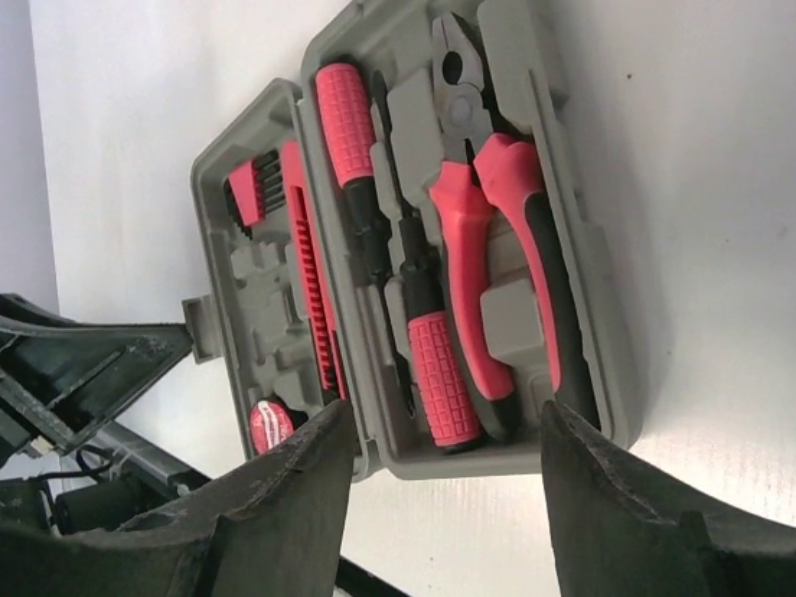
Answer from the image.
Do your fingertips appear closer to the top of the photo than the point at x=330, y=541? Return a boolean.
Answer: true
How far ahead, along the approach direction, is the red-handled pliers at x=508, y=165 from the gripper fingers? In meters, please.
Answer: 0.088m
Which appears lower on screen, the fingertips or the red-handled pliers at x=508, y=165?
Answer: the fingertips
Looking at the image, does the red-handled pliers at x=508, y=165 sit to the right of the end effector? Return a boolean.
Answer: true
